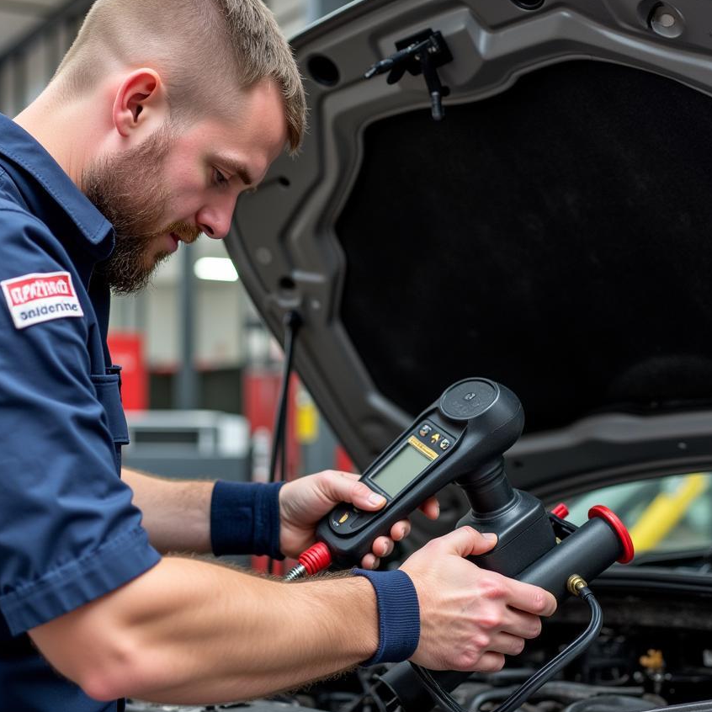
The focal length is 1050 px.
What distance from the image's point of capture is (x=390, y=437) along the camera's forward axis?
7.47 ft

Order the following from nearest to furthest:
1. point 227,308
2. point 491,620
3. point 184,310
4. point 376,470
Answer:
point 491,620
point 376,470
point 184,310
point 227,308

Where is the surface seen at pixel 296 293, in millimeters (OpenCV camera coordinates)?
(-127, -134, 2236)

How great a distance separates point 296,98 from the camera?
1.51m

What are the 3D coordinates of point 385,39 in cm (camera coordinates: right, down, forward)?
(5, -53, 176)

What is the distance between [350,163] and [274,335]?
19.4 inches

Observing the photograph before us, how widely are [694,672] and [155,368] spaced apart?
12.7m

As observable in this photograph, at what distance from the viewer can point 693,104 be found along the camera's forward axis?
1.55 metres

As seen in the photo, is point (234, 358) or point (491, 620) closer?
point (491, 620)

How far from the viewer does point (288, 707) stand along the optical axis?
167 centimetres

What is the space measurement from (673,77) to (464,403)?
55 cm

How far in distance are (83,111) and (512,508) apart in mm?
794

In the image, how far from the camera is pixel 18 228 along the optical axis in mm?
1100

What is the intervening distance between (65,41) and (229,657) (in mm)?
11144

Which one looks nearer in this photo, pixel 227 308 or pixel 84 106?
pixel 84 106

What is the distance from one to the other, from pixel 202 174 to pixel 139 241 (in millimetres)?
137

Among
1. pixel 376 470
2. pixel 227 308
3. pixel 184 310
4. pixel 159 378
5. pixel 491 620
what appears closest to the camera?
pixel 491 620

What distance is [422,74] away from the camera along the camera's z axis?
5.73 feet

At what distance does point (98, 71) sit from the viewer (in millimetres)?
1368

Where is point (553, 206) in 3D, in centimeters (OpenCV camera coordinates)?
(35, -26, 185)

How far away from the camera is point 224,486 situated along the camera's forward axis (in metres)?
1.84

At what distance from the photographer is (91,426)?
42.7 inches
